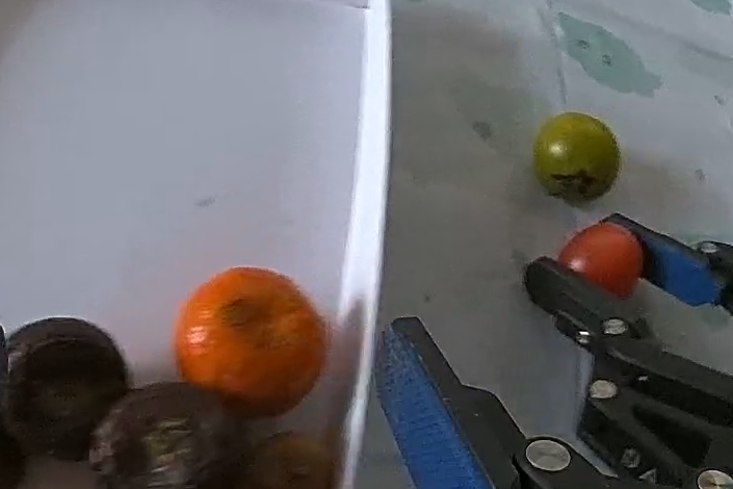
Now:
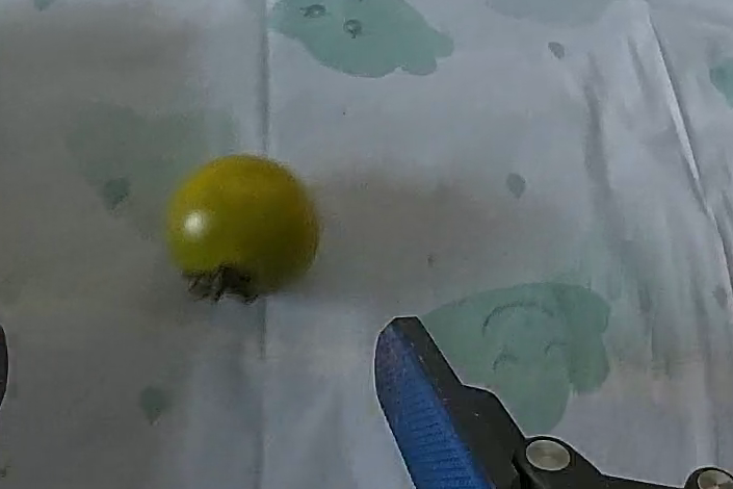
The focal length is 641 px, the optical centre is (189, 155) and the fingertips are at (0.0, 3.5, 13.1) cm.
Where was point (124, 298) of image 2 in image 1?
[498, 193]
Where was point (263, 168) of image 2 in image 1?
[594, 121]
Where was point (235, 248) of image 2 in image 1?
[586, 162]
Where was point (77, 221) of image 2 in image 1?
[461, 142]
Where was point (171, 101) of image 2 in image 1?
[510, 80]
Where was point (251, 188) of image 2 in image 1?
[594, 129]
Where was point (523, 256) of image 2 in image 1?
[705, 219]
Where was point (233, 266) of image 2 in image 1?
[586, 172]
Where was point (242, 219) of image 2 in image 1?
[588, 146]
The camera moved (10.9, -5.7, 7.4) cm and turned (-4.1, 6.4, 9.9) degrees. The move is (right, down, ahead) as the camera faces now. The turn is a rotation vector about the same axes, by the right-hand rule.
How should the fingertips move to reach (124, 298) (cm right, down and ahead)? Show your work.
Match in image 1: (498, 193)
Lens distortion: too large to triangulate
Depth ≈ 16.4 cm
Right of the camera = (x - centre x) · depth / focal length = (124 - 189) · 16.4 / 641 = -1.7 cm
Down from the camera = (y - centre y) · depth / focal length = (298 - 155) · 16.4 / 641 = 3.7 cm
From the fingertips = (right, down, depth) - fingertips = (-1.7, 3.7, 16.4) - (0.0, 3.5, 13.1) = (-1.7, 0.2, 3.3) cm
Between the fingers? no
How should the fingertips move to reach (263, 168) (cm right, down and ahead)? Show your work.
Match in image 1: (594, 121)
Lens distortion: too large to triangulate
Depth ≈ 15.0 cm
Right of the camera = (x - centre x) · depth / focal length = (263 - 189) · 15.0 / 641 = 1.7 cm
Down from the camera = (y - centre y) · depth / focal length = (168 - 155) · 15.0 / 641 = 0.3 cm
From the fingertips = (right, down, depth) - fingertips = (1.7, 0.3, 15.0) - (0.0, 3.5, 13.1) = (1.7, -3.2, 1.9) cm
Between the fingers? no
